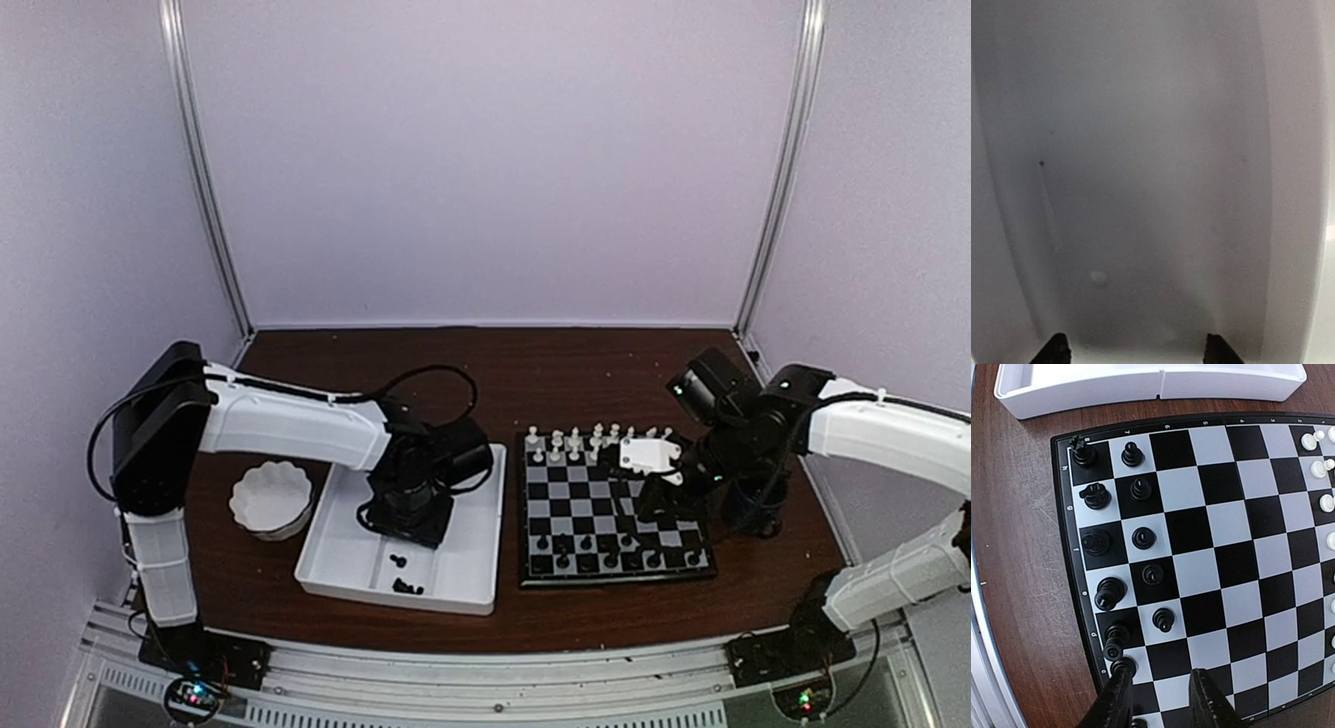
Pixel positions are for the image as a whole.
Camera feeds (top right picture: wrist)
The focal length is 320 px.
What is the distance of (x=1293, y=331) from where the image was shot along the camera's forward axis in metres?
0.090

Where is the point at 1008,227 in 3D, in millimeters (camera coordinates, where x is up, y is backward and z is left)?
(-14, -89, 43)

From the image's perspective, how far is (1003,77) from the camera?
7.8 centimetres

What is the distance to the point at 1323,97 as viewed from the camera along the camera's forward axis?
0.233 ft

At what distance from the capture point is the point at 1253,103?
74 millimetres

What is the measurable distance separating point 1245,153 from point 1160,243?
33mm

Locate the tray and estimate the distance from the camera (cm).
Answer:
(1126, 137), 7.9 cm

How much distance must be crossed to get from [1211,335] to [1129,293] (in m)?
0.029

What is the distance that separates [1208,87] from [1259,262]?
49mm

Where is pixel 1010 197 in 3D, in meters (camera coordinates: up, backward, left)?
(-0.004, -0.087, 0.041)

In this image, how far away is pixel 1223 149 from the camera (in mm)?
77

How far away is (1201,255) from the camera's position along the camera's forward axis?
86 mm

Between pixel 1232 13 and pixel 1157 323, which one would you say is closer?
pixel 1232 13

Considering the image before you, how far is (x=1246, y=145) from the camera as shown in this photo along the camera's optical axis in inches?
3.02

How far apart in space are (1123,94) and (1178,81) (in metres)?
0.014

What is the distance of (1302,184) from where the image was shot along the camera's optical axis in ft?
0.254
